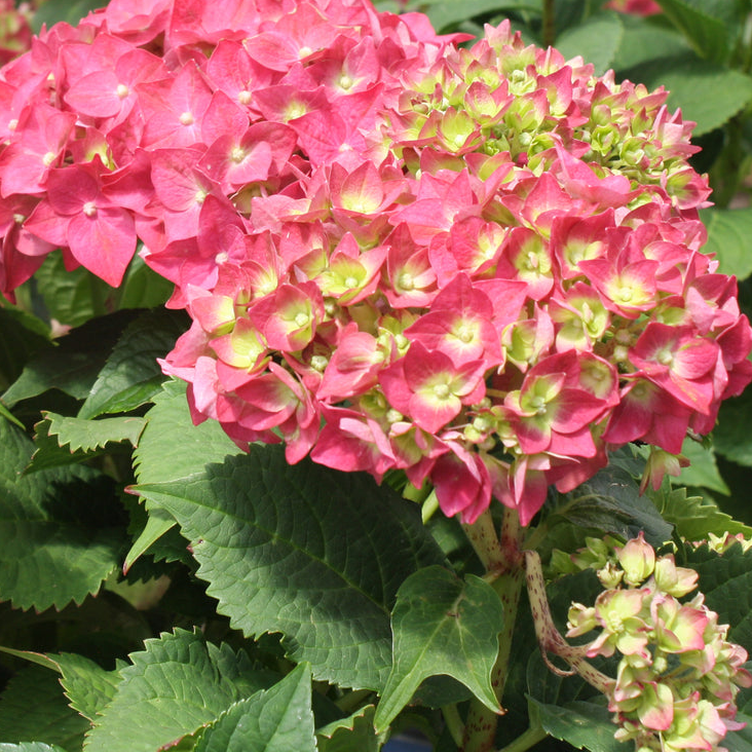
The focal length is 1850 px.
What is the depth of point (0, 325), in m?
0.64
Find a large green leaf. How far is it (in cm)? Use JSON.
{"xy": [301, 557], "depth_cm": 51.2}
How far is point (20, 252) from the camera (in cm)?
57.3
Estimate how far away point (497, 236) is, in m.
0.47
